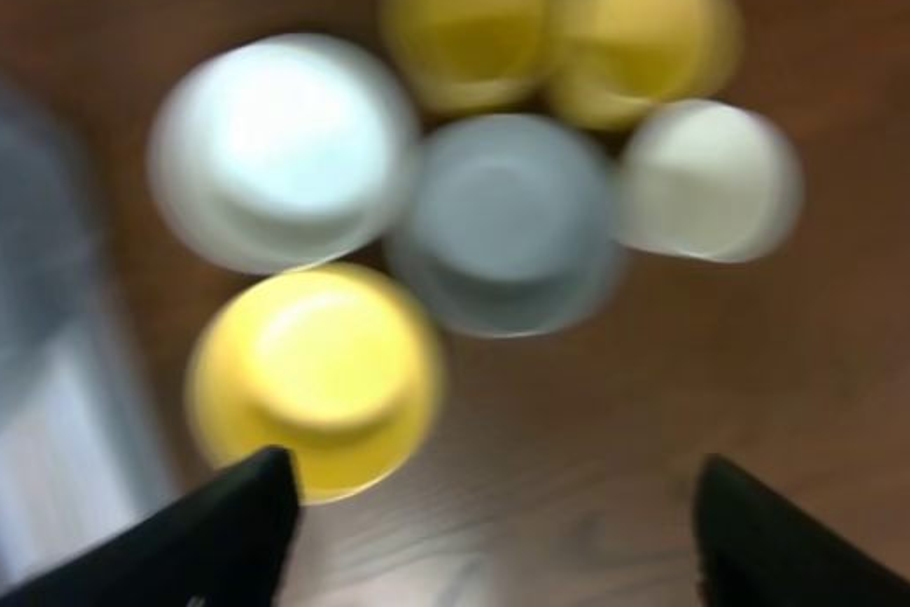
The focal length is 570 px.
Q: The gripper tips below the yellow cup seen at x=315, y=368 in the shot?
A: yes
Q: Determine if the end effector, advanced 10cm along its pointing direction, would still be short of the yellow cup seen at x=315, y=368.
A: yes
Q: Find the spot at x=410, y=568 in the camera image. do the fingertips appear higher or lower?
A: higher
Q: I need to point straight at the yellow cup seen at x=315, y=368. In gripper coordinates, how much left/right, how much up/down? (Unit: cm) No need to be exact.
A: left 10, down 11
